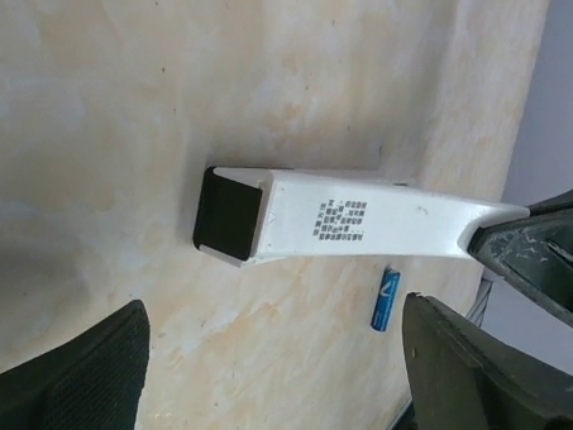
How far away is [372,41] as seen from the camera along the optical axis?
0.26 meters

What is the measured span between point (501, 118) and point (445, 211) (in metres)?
0.34

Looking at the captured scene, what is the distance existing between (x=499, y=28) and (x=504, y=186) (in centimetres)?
26.0

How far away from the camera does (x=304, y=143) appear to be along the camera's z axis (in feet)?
0.76

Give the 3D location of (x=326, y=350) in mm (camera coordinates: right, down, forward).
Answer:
(24, 81, 321)

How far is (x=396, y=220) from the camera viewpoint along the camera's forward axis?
0.22 metres

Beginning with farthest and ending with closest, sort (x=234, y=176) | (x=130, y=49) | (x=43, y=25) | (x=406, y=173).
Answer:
1. (x=406, y=173)
2. (x=234, y=176)
3. (x=130, y=49)
4. (x=43, y=25)

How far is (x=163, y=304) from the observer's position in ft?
0.60

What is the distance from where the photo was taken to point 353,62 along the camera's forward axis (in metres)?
0.25

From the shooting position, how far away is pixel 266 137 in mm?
206

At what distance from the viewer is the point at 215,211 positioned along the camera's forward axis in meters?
0.18

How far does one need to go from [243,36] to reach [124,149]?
0.06 m

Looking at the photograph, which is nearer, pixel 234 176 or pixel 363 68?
pixel 234 176

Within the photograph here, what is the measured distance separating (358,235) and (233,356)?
7.7 centimetres

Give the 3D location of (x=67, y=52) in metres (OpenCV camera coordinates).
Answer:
(-0.051, -0.038, 0.128)

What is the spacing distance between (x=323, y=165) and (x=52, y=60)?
0.14 meters

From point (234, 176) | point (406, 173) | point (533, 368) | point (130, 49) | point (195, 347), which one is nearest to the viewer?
point (533, 368)

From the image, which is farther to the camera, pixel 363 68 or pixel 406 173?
pixel 406 173

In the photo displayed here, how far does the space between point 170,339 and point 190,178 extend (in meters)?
0.06

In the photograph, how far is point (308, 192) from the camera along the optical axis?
18.0 centimetres

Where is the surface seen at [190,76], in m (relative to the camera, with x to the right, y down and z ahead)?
(-0.028, -0.041, 0.164)

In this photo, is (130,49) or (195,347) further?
(195,347)

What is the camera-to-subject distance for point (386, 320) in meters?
0.37
